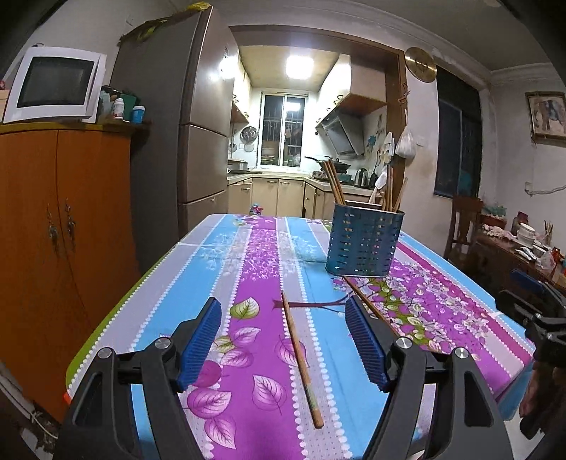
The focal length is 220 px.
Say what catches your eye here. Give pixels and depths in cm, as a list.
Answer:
- chopstick (301, 357): 22.4 cm
- blue holder (364, 242): 39.5 cm

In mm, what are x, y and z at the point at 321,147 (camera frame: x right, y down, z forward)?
(646, -1536, 3321)

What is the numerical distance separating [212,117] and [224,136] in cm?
24.8

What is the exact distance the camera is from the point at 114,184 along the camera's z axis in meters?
0.65

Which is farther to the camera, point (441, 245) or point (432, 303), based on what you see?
point (441, 245)

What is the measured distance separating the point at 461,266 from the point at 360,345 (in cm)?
205.8

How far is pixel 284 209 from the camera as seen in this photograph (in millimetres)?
3321

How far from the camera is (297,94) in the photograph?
3125 millimetres

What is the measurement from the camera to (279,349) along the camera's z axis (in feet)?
0.78

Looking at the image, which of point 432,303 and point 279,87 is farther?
point 279,87

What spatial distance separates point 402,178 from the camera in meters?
1.47

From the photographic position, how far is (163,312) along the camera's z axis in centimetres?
27.2

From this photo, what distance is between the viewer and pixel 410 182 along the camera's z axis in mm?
1474

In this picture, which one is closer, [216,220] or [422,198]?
[216,220]

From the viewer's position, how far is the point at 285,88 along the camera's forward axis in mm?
3052

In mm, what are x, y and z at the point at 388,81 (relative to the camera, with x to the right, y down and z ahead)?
(951, -1429, 1388)

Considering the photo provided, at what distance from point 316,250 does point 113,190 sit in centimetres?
78.7

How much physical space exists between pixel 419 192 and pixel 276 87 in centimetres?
293.2
